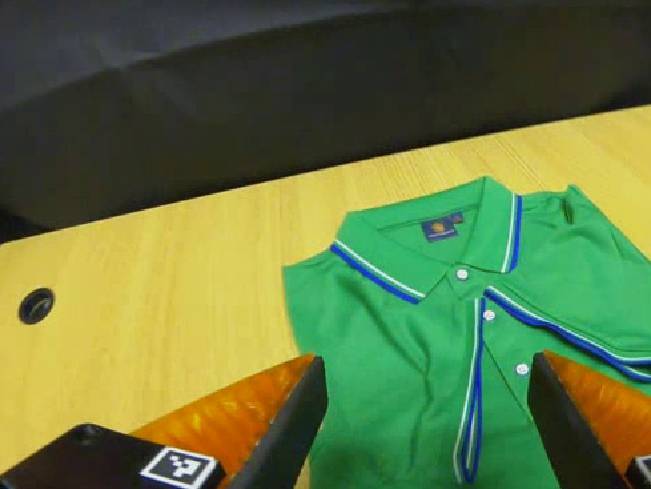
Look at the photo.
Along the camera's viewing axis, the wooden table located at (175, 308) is 0.351 m out.
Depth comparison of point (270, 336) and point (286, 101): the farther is point (286, 101).
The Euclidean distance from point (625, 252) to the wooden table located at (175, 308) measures 0.372 m.
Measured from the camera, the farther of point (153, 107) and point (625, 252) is point (153, 107).
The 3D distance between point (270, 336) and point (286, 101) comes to 0.263 m.
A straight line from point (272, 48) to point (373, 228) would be 0.220 m long.
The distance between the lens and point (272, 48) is 0.373 m.
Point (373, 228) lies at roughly 0.365 m from the camera.
